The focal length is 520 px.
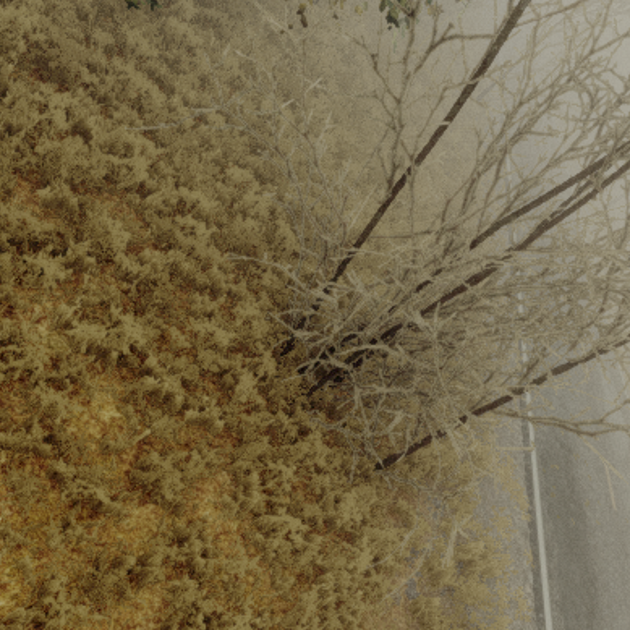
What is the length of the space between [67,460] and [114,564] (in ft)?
3.89

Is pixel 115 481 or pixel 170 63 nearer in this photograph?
pixel 115 481

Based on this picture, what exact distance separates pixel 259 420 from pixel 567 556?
25.6ft

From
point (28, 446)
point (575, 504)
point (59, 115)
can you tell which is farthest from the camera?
point (575, 504)

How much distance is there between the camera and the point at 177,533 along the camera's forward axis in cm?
581

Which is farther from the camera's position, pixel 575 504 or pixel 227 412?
pixel 575 504

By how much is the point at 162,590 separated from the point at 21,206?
4806mm

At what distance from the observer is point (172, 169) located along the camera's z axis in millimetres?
8862

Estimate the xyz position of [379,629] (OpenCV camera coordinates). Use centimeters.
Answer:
(90, 438, 665)

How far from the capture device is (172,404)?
6.57 meters

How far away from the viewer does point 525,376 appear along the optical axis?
634 centimetres

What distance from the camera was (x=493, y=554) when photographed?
8591 mm

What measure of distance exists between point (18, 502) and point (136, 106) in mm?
6434

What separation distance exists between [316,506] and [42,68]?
7.36 meters

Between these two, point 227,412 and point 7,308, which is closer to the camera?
point 7,308

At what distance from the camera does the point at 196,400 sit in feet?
21.6

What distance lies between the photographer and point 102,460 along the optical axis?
19.2 feet

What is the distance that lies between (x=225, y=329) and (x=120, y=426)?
6.85 ft

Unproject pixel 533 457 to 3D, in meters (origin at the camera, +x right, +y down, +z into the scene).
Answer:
(5.18, 3.38, 11.35)

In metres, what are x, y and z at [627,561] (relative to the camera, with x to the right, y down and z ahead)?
(7.88, 6.21, 11.48)

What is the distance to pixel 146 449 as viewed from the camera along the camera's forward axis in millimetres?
6130

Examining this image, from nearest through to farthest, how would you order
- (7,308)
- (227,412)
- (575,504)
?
(7,308), (227,412), (575,504)

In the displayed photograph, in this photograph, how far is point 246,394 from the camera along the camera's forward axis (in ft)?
22.7
